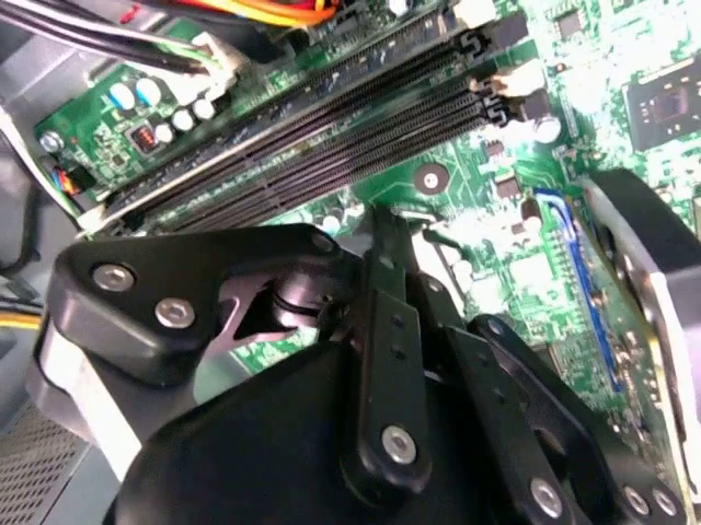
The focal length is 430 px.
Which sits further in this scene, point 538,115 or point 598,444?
point 538,115

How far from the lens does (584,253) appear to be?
0.136m

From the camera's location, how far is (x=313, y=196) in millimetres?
154

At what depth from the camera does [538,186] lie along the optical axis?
14.6 cm

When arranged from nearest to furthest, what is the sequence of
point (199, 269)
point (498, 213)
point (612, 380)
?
point (199, 269) < point (498, 213) < point (612, 380)

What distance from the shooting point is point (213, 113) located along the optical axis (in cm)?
13.3

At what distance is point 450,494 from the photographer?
0.067 metres

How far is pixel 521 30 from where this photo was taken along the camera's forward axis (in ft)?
0.341

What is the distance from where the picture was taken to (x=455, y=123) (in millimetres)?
131

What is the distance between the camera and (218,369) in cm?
21.8

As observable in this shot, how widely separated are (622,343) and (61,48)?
19.9 centimetres

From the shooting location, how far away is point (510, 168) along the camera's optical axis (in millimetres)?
144

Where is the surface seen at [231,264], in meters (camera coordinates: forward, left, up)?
(0.092, 0.025, -0.001)

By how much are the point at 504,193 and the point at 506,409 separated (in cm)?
8.6

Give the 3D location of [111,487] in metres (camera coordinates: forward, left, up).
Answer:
(0.152, 0.085, -0.081)

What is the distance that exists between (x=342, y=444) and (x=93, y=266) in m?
0.051

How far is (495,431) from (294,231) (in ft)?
0.222

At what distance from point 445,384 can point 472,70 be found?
0.295 ft

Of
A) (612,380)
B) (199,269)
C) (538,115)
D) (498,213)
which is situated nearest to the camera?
(199,269)

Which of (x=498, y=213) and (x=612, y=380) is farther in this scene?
(x=612, y=380)

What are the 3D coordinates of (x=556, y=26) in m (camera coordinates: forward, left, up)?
(0.118, -0.057, 0.064)

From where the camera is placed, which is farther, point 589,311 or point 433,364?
point 589,311

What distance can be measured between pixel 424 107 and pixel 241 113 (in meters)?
0.060
